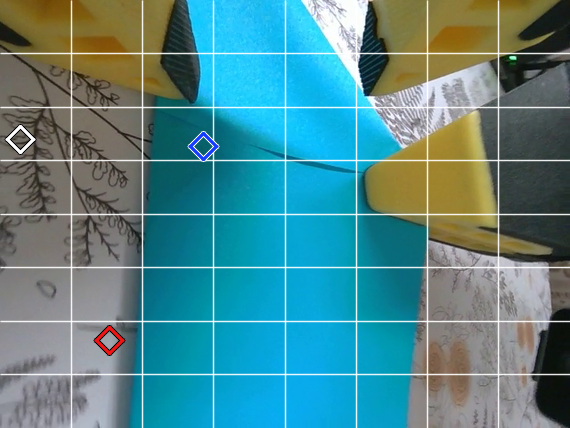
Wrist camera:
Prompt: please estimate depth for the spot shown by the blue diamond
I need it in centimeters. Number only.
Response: 9.9

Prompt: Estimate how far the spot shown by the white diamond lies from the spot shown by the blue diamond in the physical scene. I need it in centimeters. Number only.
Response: 4.2

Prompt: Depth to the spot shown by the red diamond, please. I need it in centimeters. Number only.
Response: 7.9

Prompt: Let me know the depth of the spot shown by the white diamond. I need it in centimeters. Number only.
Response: 7.2

